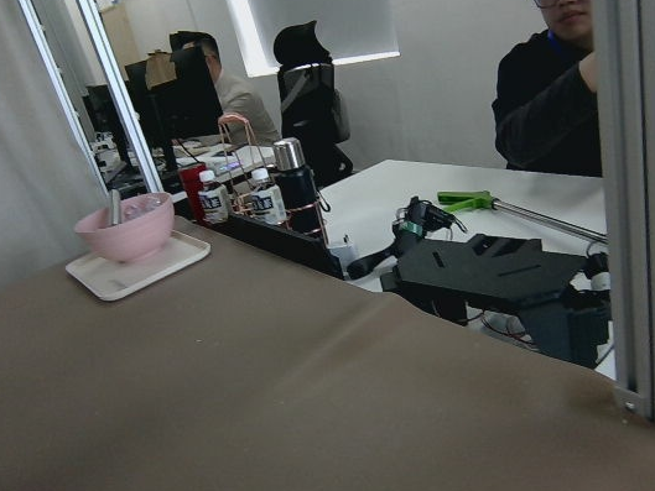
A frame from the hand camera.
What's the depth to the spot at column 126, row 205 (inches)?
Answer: The depth is 50.1 inches.
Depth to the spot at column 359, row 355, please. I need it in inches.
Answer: 26.3 inches from the camera.
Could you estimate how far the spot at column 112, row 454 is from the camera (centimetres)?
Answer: Estimated at 62.6 centimetres.
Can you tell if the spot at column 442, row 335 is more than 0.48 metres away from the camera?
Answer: Yes
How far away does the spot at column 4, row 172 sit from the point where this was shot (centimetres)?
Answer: I'd estimate 176.0 centimetres.
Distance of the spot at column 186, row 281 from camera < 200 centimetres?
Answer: Yes
